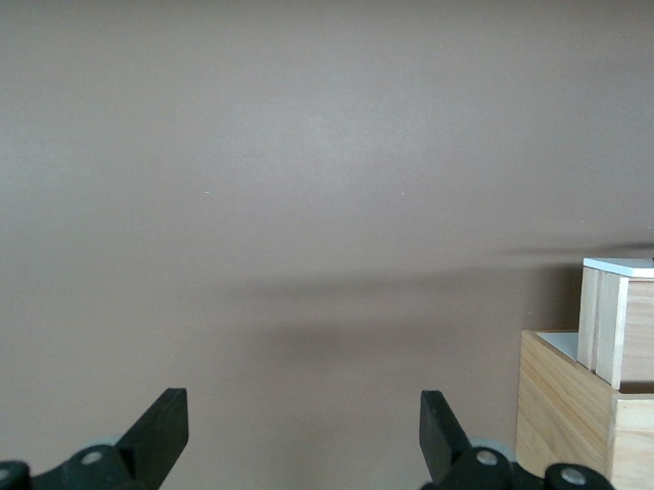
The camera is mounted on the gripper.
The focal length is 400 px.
Guess how far the surface at (46, 302) is from the lens. [millimetres] No need to be exact. Answer in JSON.
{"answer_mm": 590}

Let me check the distance from the surface at (419, 359) to the surface at (402, 305). [millimetres] No need to be exact. Answer in JSON.
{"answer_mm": 88}

distance camera the surface at (33, 435)
[millimetres] No need to be exact. Answer in JSON.
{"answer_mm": 620}

What distance is the surface at (165, 381) from the camera at? [millimetres] No need to be exact. Answer in JSON.
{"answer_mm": 604}

